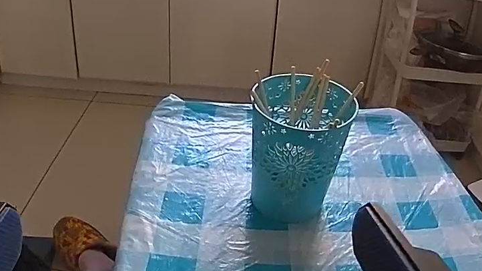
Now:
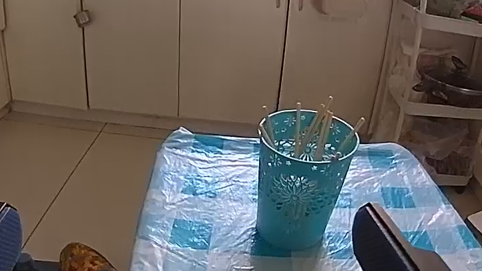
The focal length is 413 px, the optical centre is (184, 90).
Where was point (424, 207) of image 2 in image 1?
[426, 176]
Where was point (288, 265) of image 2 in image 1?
[285, 239]
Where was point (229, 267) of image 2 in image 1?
[223, 243]
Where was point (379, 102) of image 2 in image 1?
[375, 65]
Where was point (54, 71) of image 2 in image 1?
[42, 41]
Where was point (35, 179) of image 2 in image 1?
[26, 153]
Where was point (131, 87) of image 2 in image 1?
[121, 55]
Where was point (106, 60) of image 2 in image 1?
[95, 28]
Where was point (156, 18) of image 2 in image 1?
out of view
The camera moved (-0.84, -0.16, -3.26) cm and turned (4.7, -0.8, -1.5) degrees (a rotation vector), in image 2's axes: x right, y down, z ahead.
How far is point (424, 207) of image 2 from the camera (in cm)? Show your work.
Same point in image 1: (426, 176)
Lens distortion: too large to triangulate
Depth by eye: about 57.8 cm
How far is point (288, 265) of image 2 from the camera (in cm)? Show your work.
Same point in image 1: (285, 239)
Lens distortion: too large to triangulate
Depth by eye: about 49.6 cm
